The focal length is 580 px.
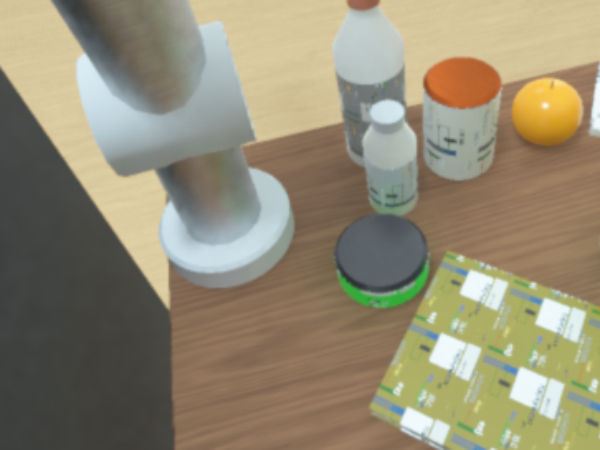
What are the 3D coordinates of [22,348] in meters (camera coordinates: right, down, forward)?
(-0.216, 0.095, 0.502)

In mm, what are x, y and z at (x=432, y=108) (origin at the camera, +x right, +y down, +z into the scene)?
(125, -110, 532)

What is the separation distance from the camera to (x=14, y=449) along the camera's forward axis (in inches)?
18.25

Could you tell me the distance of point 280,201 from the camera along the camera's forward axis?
57.4cm

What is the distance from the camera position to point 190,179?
482 millimetres

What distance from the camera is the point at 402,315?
518 millimetres

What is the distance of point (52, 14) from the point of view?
2191 mm

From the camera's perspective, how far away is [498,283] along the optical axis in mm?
502

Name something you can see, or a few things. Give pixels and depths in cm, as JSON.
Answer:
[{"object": "can", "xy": [382, 260], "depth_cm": 51.3}, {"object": "bottle", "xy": [390, 159], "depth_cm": 51.6}]

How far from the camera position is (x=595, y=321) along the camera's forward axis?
46.5cm

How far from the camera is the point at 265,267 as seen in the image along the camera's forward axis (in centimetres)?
56.0
